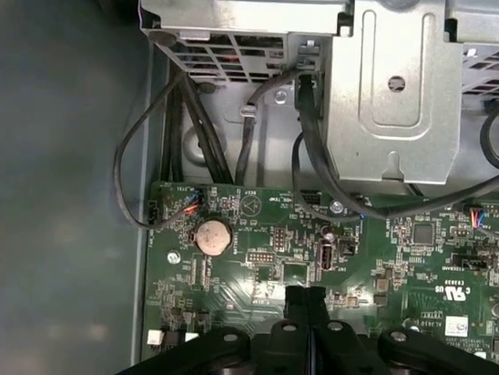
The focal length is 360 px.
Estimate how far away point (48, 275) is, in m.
0.125
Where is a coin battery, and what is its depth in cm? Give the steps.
Position in the image: (212, 235)
Edges: (200, 250), (225, 224)
Size in pixels = √((225 − 200)² + (250 − 224)²) = 36 px
Real size ≈ 2.1 cm
Depth = focal length × real size / size in pixels = 360 × 2.1 / 36 = 21.0 cm
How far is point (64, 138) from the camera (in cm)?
13.0
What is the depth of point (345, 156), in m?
0.132
